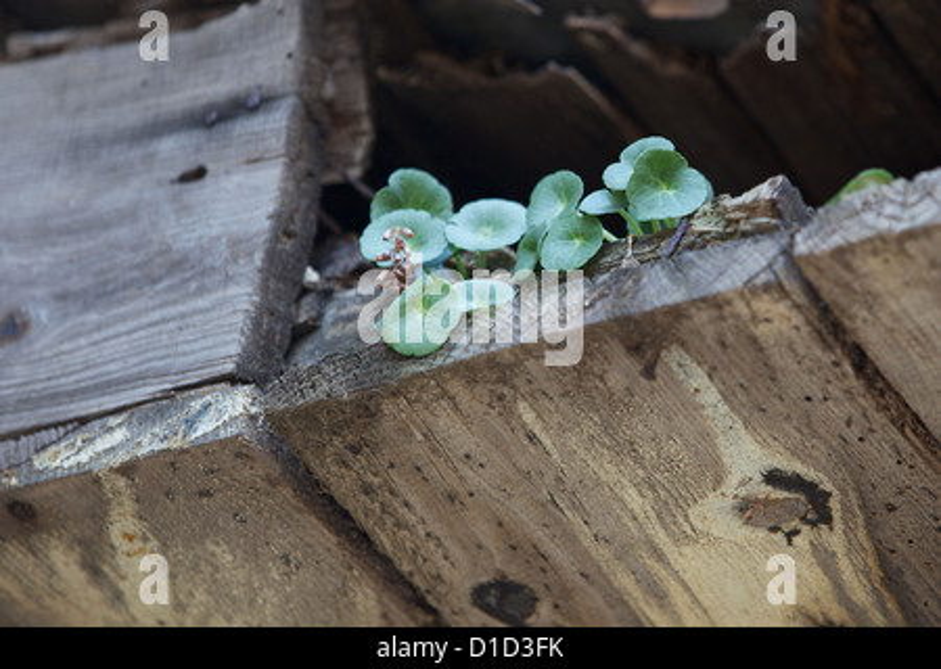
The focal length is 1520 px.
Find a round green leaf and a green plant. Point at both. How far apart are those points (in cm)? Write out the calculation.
Round green leaf: at (419, 241), depth ≈ 69.7 cm
Green plant: at (502, 226), depth ≈ 69.0 cm
Difference in the image plane ≈ 3.9 cm
Depth difference = 69.7 − 69.0 = 0.7 cm
Distance = √(difference in the image plane² + depth difference²) = √(3.9² + 0.7²) = 4.0 cm
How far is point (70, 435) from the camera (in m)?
0.724
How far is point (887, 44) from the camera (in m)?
0.831
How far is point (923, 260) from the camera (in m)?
0.579
